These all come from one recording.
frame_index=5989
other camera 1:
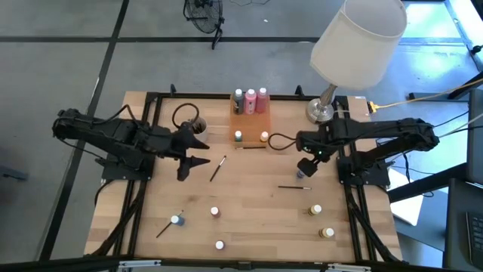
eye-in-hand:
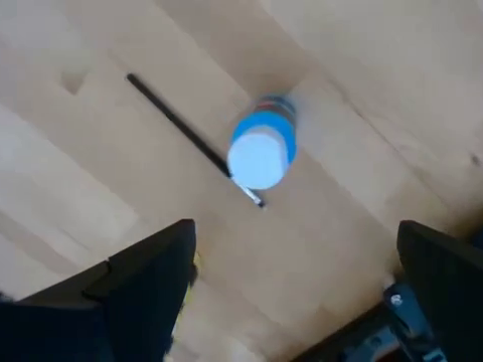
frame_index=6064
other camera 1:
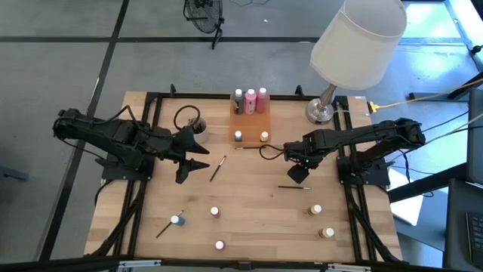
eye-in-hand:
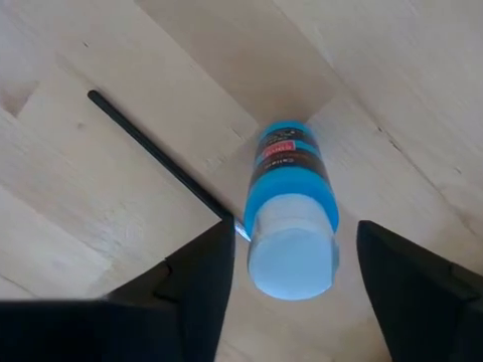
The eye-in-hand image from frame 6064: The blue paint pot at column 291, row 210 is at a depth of 10 cm.
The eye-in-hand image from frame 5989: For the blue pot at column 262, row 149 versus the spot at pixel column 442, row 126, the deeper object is the spot at pixel column 442, row 126.
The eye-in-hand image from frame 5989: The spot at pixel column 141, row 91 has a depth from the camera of 24 cm.
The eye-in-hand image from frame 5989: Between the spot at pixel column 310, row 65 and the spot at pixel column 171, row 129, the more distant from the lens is the spot at pixel column 171, row 129.
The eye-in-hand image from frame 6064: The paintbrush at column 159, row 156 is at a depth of 19 cm.
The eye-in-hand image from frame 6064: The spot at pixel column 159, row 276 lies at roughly 7 cm from the camera.
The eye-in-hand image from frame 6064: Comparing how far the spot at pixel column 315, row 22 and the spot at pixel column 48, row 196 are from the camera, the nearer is the spot at pixel column 315, row 22.
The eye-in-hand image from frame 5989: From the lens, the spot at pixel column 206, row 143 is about 25 cm away.
